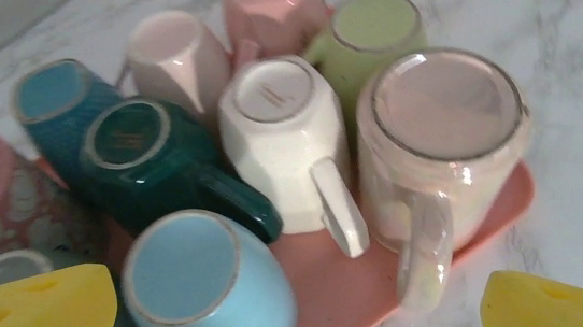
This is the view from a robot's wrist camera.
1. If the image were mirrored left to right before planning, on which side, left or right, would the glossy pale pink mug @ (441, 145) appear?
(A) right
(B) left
(B)
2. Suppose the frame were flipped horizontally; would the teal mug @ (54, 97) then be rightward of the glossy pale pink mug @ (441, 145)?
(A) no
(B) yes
(B)
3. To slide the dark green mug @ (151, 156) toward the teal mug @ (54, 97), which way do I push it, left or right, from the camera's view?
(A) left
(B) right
(A)
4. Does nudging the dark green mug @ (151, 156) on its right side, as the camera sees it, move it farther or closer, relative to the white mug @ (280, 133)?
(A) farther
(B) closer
(A)
